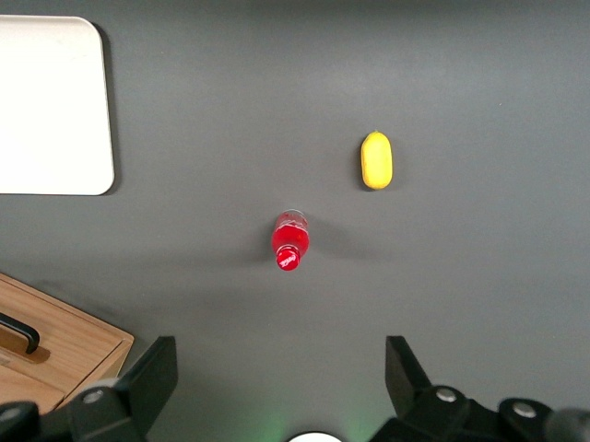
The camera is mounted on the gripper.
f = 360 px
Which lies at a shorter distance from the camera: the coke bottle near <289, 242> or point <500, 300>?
coke bottle near <289, 242>
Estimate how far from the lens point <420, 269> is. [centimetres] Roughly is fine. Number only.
61
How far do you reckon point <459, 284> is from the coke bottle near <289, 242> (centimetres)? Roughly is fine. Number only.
34
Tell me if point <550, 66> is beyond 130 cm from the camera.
Nope.
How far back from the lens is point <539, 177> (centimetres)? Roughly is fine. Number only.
58
